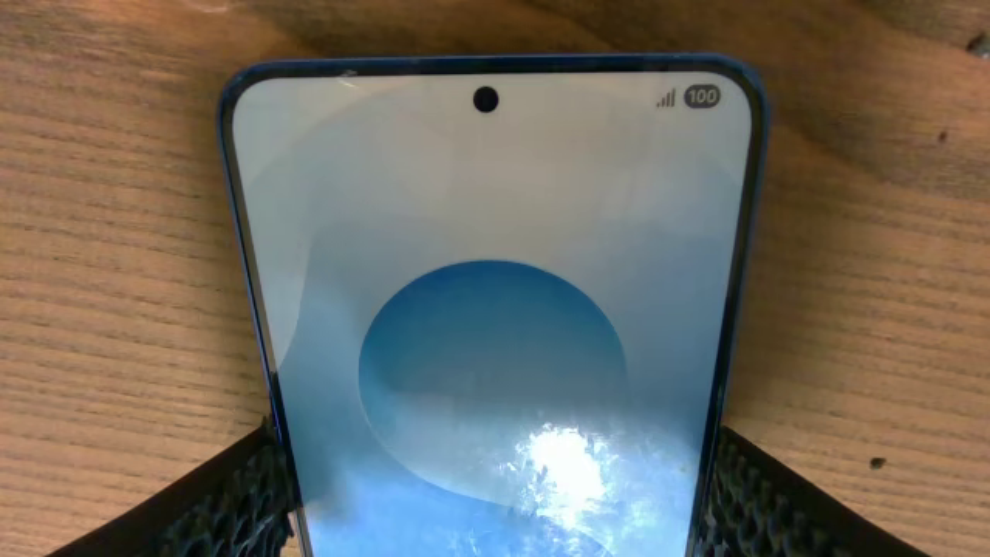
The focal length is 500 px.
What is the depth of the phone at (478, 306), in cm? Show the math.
True span: about 7.7 cm
Opposite edges: (252, 306), (737, 306)
Span in the image = 737 - 252 = 485 px
Depth = focal length * true span / span in the image = 500 * 7.7 / 485 = 7.9 cm
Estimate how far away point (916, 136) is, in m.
0.076
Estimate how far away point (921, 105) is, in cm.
7.4
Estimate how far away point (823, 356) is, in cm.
8.9
